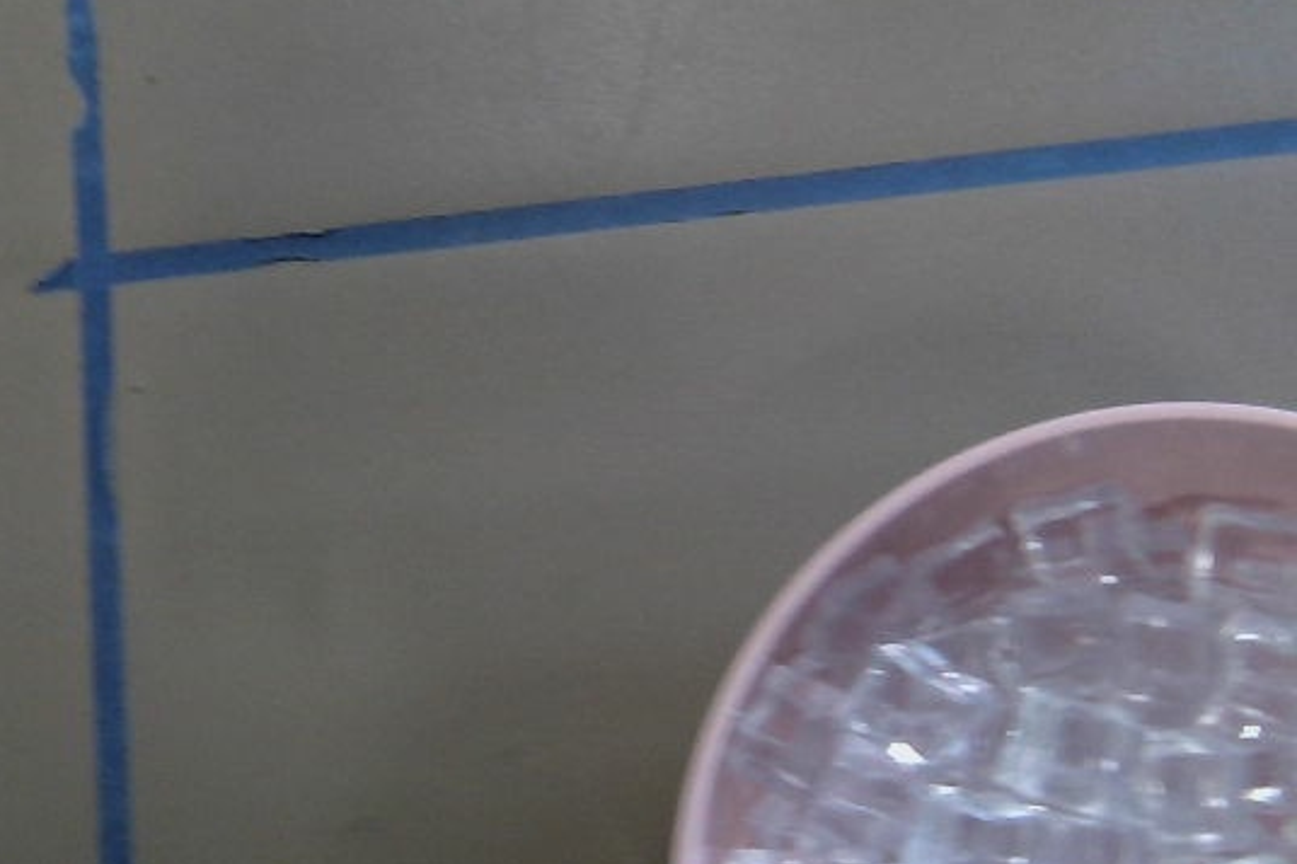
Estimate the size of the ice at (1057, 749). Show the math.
Actual size ~ 2.8 cm
Edges: (1009, 735), (1130, 771)
Size in the image = sqrt((1130 - 1009)**2 + (771 - 735)**2) = 126 px
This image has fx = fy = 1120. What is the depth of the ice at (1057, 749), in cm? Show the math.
Depth = focal length * actual size / size in the image = 1120 * 2.8 / 126 = 24.9 cm
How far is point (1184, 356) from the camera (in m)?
0.318
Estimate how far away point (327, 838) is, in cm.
32.1
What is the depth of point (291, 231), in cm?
33.5
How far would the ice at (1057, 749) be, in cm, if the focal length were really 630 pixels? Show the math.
Depth = focal length * actual size / size in the image = 630 * 2.8 / 126 = 14.0 cm
